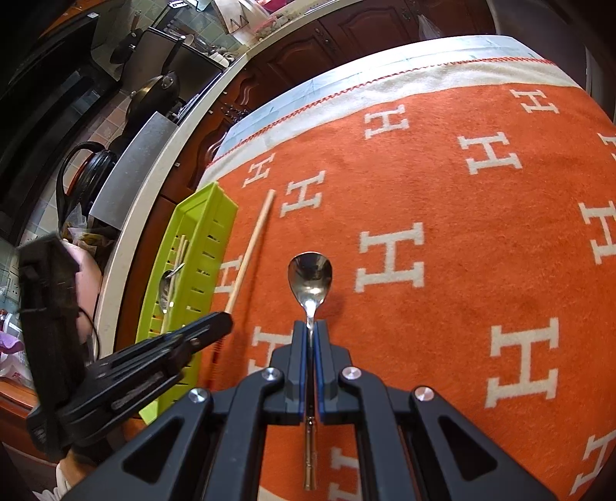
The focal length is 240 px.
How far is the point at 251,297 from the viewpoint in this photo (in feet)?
0.678

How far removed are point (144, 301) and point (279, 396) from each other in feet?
0.934

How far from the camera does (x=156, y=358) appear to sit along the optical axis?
0.324ft

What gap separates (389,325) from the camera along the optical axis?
0.431 feet

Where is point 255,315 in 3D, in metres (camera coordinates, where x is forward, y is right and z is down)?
(0.196, -0.046, 0.043)

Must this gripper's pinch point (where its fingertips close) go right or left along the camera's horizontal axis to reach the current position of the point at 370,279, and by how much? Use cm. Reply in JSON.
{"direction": "right", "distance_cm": 3.9}

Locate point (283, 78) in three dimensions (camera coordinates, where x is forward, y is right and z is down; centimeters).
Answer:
(81.3, -11.6, -84.7)

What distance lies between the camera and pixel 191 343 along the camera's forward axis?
13.6 centimetres

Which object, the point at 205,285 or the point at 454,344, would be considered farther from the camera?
the point at 205,285

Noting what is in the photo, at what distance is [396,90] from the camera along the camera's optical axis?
0.203 m

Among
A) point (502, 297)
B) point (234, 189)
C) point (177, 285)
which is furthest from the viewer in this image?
point (234, 189)

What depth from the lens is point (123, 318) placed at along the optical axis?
0.332m

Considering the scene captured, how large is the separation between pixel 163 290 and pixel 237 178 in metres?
0.191

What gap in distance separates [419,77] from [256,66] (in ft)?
3.017

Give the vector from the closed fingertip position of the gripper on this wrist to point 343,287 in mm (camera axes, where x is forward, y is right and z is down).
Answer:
(30, 22, -22)

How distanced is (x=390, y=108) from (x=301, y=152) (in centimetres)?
11.5

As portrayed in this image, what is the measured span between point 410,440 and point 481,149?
191 millimetres

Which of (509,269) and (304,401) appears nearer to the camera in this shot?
(304,401)

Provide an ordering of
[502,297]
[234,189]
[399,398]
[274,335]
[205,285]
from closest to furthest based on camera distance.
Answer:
1. [399,398]
2. [502,297]
3. [274,335]
4. [205,285]
5. [234,189]

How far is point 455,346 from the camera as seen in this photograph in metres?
0.104

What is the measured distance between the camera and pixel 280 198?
237mm

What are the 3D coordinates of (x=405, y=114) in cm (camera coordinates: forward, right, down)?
(18.2, 9.5, -14.8)

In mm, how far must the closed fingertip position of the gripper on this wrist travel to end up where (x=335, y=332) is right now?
27

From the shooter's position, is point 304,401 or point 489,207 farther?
point 489,207

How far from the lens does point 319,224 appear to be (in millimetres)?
192

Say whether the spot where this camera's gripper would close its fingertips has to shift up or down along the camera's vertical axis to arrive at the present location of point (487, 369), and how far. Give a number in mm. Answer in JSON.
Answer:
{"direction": "down", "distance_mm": 18}

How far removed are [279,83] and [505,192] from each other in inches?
43.39
